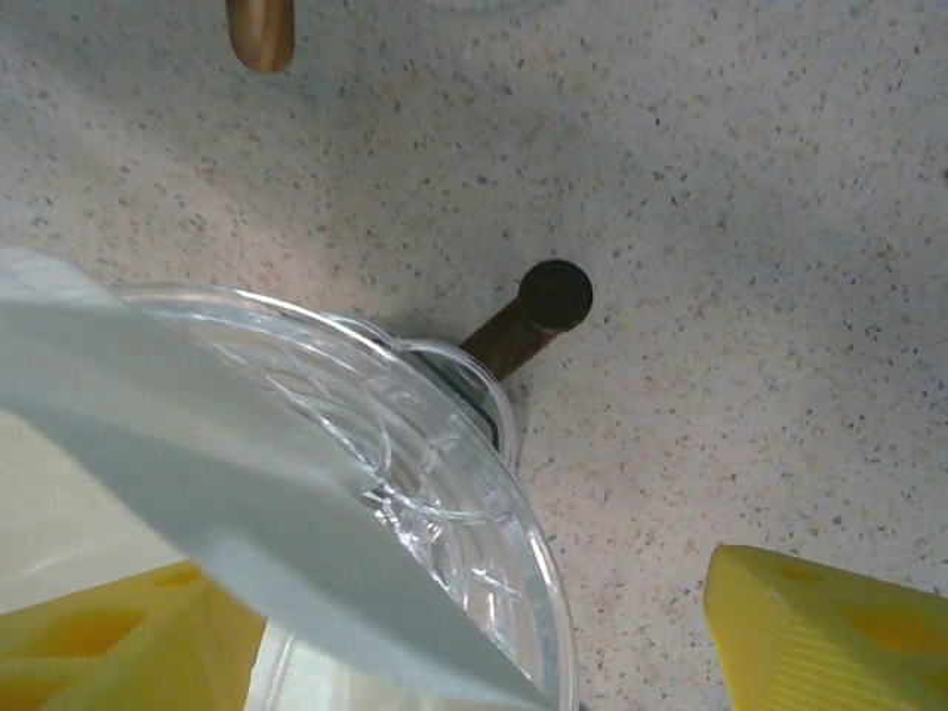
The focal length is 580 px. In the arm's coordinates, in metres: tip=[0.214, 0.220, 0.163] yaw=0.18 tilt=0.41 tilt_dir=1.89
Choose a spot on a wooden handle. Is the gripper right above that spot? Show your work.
Wooden handle: pixel (531, 314)
Spot straight below the gripper: (506, 424)
Gap right in the image ≈ 0.009 m
Gap up in the image ≈ 0.044 m
Image right, in the arm's axes = (cos(yaw), sin(yaw)) = (cos(0.18), sin(0.18)) = (0.984, 0.179)
Image up, in the arm's axes = (-sin(yaw), cos(yaw)) = (-0.179, 0.984)
Move = gap right × image right + gap up × image up = 0.009 × (0.984, 0.179) + 0.044 × (-0.179, 0.984) = (0.001, 0.045) m
Goal = tip + move = (0.214, 0.220) + (0.001, 0.045) = (0.215, 0.265) m
Length of the move = √(0.001² + 0.045²) = 0.045 m
Lined up (within 0.02 m)? 0.045 ≥ 0.02, so no
